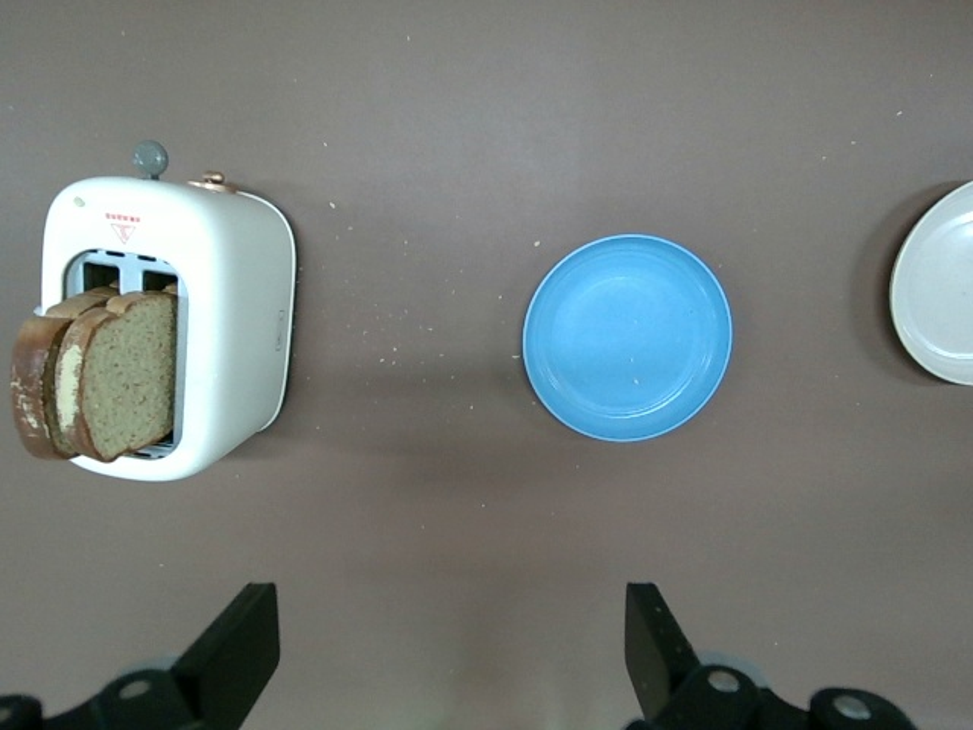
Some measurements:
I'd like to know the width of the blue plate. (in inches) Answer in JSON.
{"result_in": 8.0}
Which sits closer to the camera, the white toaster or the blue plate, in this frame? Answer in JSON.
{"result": "white toaster"}
